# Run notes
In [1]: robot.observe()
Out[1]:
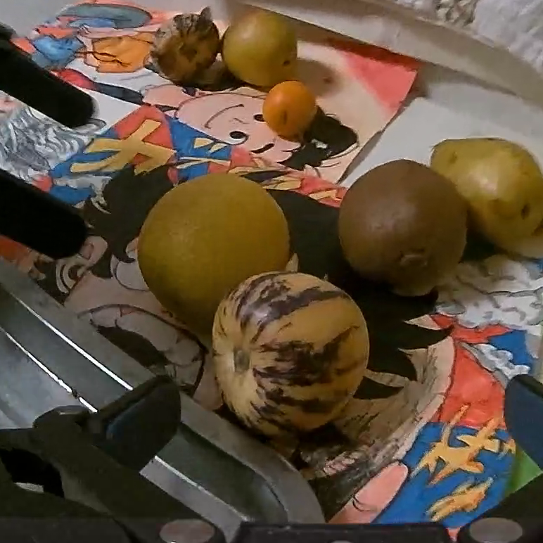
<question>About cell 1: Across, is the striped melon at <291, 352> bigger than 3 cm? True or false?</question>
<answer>True.</answer>
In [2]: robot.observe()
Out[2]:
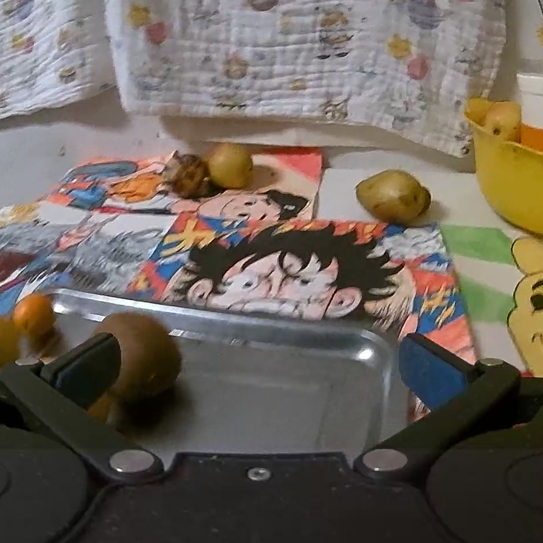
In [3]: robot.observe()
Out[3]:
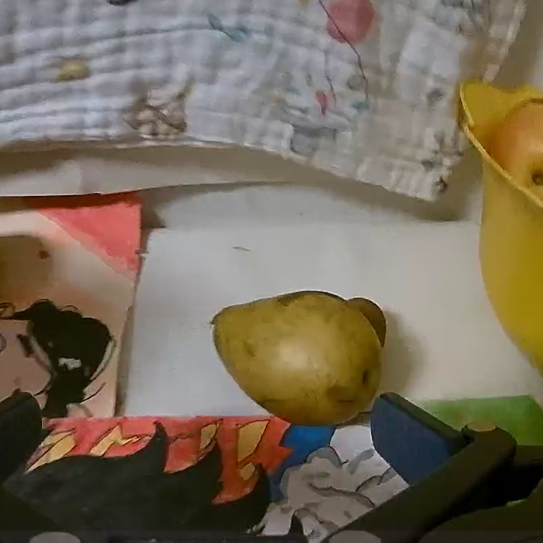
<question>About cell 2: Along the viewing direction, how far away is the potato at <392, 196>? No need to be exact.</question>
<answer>38 cm.</answer>
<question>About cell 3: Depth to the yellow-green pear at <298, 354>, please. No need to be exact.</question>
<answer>18 cm.</answer>
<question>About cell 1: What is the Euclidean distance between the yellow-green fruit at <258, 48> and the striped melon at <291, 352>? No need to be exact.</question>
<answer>26 cm.</answer>
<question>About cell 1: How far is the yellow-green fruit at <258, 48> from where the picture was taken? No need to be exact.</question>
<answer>34 cm.</answer>
